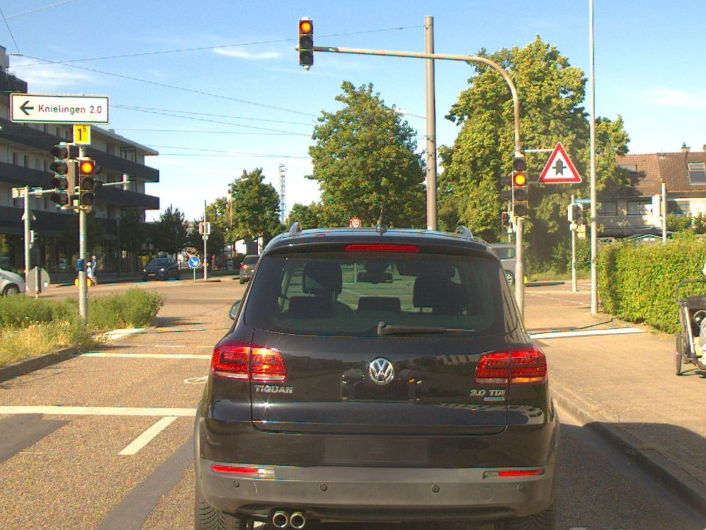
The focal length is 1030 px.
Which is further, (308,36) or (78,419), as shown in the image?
(308,36)

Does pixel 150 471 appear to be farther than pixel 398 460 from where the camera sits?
Yes

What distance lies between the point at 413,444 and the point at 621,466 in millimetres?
3522

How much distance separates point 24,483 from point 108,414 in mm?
2991

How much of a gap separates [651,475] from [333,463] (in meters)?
3.56

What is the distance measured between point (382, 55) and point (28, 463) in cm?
1347

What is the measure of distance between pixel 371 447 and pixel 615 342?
13158mm

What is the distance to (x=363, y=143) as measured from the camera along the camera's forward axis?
2629 inches

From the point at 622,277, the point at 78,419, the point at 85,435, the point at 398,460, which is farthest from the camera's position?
the point at 622,277

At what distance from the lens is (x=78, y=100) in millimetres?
19440

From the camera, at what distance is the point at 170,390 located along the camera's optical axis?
11.8m

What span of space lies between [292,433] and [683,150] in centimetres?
7660

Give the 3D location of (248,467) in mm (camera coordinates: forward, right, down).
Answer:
(4753, -476, 883)

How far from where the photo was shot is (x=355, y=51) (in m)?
19.6

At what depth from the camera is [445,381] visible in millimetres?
4735

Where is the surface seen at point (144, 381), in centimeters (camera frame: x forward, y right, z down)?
(1268, -254, 135)

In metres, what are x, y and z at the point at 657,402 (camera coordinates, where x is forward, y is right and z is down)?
(10.02, 2.99, 1.29)

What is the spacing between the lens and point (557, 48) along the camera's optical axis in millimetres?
51823

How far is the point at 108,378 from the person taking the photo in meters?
12.8

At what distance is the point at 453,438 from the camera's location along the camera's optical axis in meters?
4.80

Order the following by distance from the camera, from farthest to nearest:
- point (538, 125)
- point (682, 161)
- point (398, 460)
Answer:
point (682, 161) → point (538, 125) → point (398, 460)

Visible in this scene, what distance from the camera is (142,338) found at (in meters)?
19.1

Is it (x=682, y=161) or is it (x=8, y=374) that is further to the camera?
(x=682, y=161)
